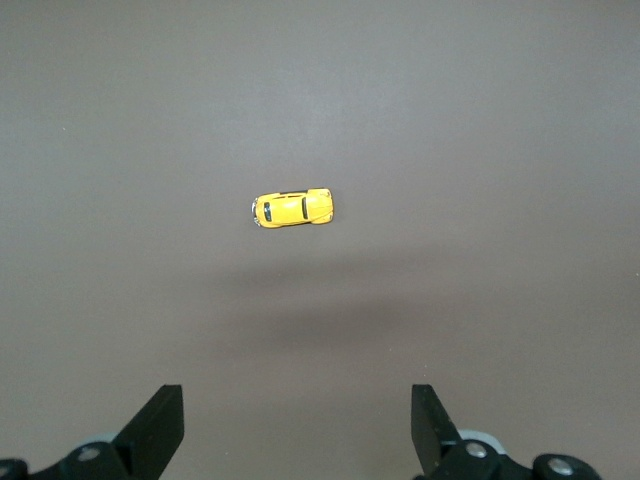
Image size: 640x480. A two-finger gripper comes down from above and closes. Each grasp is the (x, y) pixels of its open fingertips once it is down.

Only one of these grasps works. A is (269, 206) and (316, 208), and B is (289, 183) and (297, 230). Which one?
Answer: B

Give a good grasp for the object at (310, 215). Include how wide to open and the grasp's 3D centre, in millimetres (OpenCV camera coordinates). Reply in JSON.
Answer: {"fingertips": [[289, 184], [294, 230]], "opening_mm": 64, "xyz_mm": [-43, -51, 538]}

